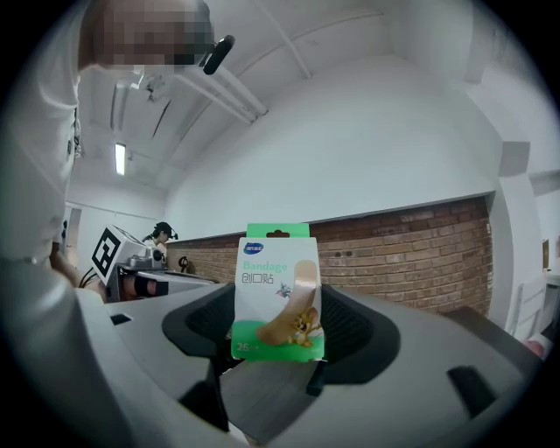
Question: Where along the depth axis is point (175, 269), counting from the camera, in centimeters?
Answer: Its depth is about 247.8 cm.

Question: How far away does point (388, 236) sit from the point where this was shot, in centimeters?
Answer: 68.4 cm.

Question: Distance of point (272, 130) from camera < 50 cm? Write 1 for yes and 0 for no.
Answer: 0

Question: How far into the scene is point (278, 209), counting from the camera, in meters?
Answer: It's 0.989 m away.

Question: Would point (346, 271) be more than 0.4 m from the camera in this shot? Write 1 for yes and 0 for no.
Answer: 1

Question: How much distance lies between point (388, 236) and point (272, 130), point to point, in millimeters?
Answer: They're about 1356 mm apart.

